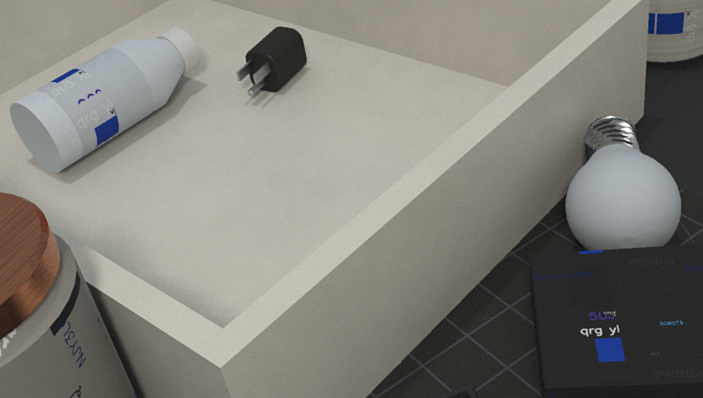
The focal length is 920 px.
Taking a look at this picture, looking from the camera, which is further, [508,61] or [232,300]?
[508,61]

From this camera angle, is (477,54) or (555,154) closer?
(555,154)

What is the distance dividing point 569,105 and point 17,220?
0.845ft

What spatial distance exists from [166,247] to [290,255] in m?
0.069

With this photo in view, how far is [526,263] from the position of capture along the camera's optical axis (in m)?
0.435

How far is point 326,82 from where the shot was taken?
58.9 cm

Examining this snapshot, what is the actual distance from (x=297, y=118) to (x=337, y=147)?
44 mm

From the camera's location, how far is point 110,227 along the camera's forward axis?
0.502 meters

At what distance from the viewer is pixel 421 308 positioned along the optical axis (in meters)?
0.397

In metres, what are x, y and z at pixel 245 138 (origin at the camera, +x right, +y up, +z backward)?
(-0.063, 0.036, -0.552)

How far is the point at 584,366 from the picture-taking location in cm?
34.5

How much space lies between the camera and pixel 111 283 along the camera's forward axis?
0.352 m

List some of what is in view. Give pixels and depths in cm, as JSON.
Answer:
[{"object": "bottle", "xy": [102, 97], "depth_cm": 54.3}, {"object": "plug", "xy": [273, 60], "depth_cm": 57.2}, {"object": "bulb", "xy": [621, 191], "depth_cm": 39.6}]

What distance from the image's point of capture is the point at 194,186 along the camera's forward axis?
520 millimetres

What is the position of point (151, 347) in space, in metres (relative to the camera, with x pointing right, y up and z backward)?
(-0.075, -0.056, -0.347)

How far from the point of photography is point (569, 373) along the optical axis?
343 mm

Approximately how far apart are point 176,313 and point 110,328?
49 millimetres
